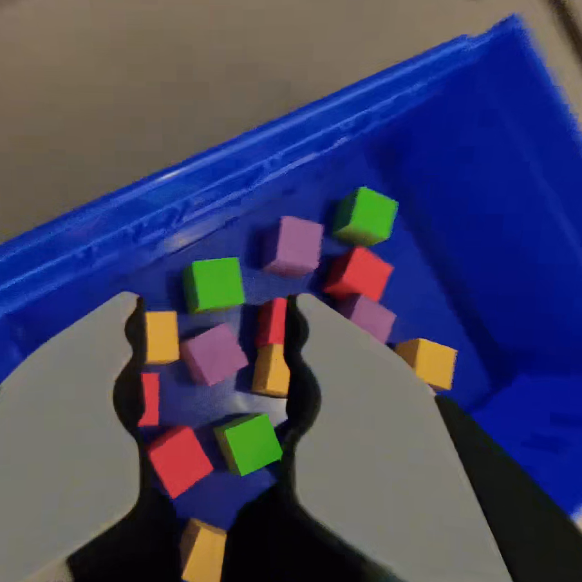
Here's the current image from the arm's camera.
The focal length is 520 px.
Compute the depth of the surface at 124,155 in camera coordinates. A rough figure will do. approx. 29 cm
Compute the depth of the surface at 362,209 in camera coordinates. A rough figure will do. approx. 32 cm
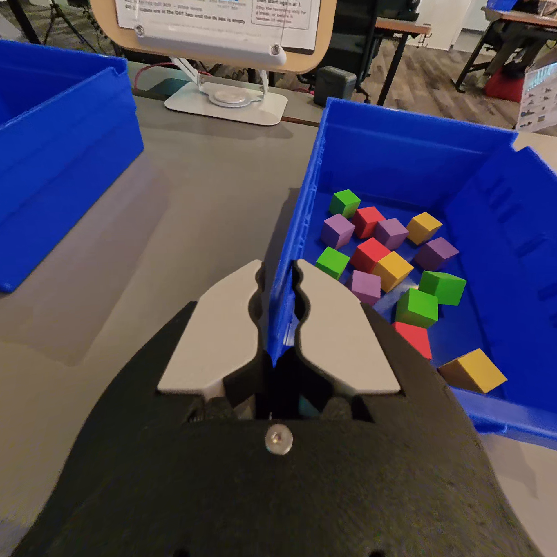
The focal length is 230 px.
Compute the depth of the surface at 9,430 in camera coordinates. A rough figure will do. approx. 15 cm
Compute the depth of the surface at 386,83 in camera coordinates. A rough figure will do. approx. 203 cm
